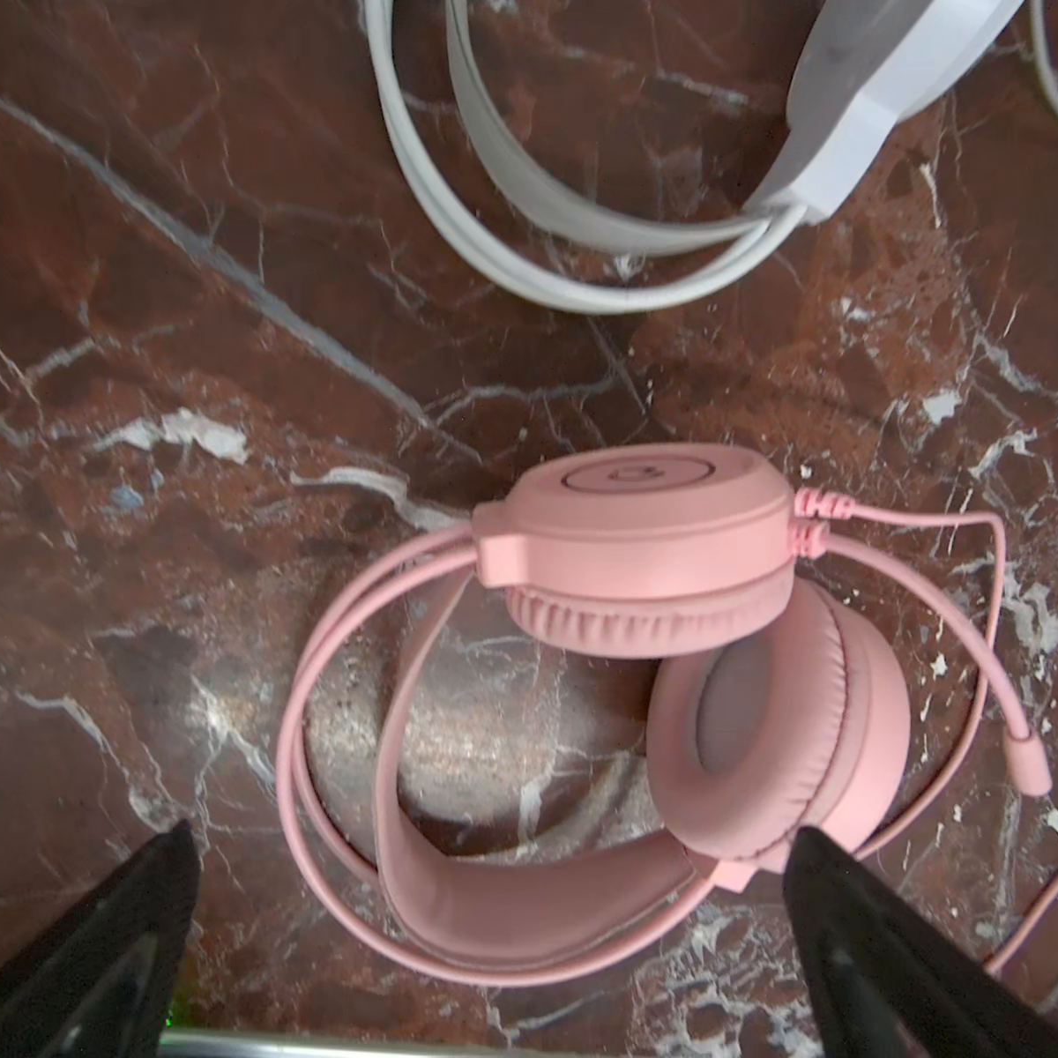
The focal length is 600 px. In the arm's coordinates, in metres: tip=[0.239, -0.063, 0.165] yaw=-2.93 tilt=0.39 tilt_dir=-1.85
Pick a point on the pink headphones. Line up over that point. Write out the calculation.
Pink headphones: at (638, 548)
Where the gripper would land: (400, 606)
Gap right in the image ≈ 0.060 m
Gap up in the image ≈ 0.036 m
Image right, in the arm's axes = (cos(yaw), sin(yaw)) = (cos(-2.93), sin(-2.93)) = (-0.978, -0.210)
Image up, in the arm's axes = (-sin(yaw), cos(yaw)) = (0.210, -0.978)
Move = gap right × image right + gap up × image up = 0.060 × (-0.978, -0.210) + 0.036 × (0.210, -0.978) = (-0.051, -0.048) m
Target = tip + move = (0.239, -0.063) + (-0.051, -0.048) = (0.188, -0.111) m
Distance to move = √((-0.051)² + (-0.048)²) = 0.070 m
Already lined up (within 0.02 m)? 0.070 ≥ 0.02, so no
